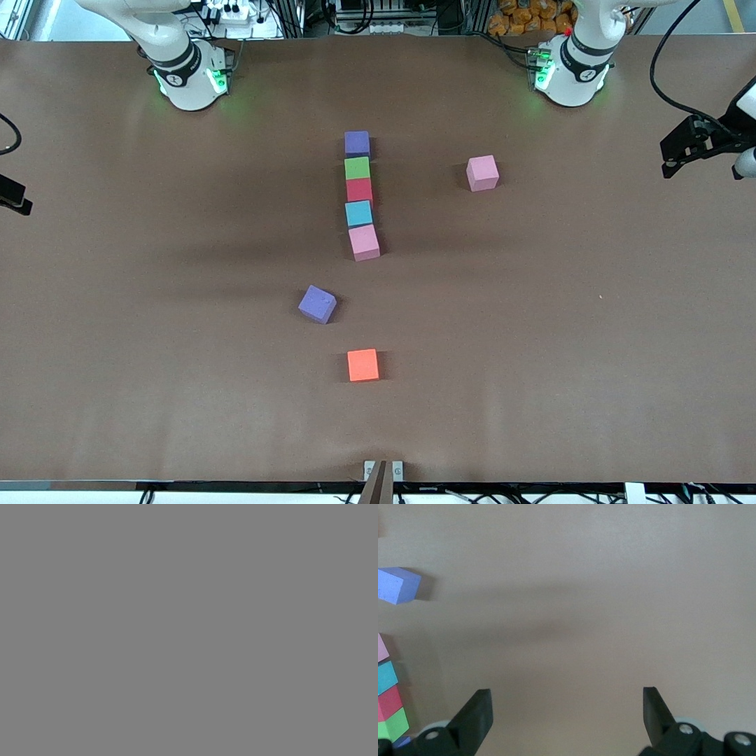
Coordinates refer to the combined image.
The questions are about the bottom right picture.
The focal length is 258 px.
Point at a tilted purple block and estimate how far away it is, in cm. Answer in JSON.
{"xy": [394, 585], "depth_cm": 52.8}
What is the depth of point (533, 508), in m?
0.571
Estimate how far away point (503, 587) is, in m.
0.598
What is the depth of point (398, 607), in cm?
60.2
